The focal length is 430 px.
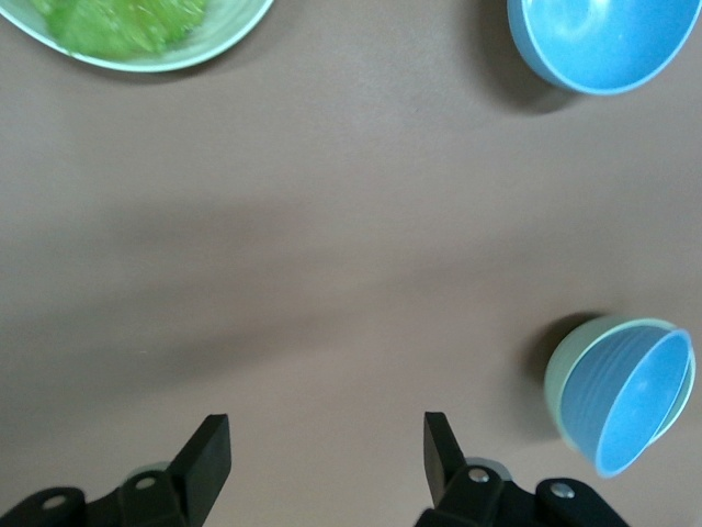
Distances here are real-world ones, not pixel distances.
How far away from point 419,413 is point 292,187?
9.22 inches

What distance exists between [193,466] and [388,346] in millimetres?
260

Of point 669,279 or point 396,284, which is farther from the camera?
point 669,279

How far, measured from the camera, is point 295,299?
1.120 feet

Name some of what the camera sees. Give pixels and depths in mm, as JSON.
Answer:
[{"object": "green bowl", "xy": [561, 381], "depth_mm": 348}, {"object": "blue bowl", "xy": [637, 397], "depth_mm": 377}]

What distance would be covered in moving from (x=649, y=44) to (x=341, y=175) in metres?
0.242

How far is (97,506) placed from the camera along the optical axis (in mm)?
108

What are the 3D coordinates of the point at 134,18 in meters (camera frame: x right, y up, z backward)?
(-0.127, 0.144, -0.243)

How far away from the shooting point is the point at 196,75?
11.29 inches

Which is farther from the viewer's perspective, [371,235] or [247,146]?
[371,235]

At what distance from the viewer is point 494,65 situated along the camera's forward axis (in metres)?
0.322

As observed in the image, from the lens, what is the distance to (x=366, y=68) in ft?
1.003

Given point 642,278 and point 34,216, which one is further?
point 642,278

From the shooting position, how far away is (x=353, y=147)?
1.046 feet

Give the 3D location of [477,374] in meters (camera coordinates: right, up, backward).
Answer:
(0.114, -0.099, -0.393)

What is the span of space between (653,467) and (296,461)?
0.399 metres

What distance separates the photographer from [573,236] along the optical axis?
37.4 centimetres

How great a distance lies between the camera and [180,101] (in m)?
0.289
